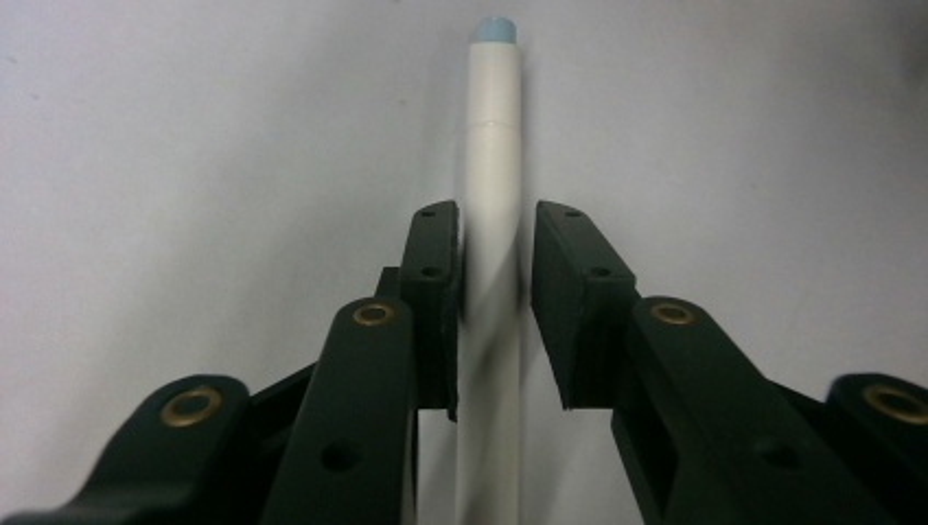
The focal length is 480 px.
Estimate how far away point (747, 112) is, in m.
0.119
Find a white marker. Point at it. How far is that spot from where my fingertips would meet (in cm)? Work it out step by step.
Where the fingertips would meet: at (506, 271), depth: about 11.2 cm
White marker: at (489, 383), depth: about 9.1 cm
Ahead = object depth - fingertip depth = 9.1 - 11.2 = -2.1 cm
Right of the fingertips: about -0.5 cm
Down from the fingertips: about 2.1 cm
Straight-line distance = sqrt(ahead^2 + right^2 + down^2) = sqrt((-2.1)^2 + (-0.5)^2 + 2.1^2) = 3.0 cm
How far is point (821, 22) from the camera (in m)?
0.125
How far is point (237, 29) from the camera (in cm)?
12.1
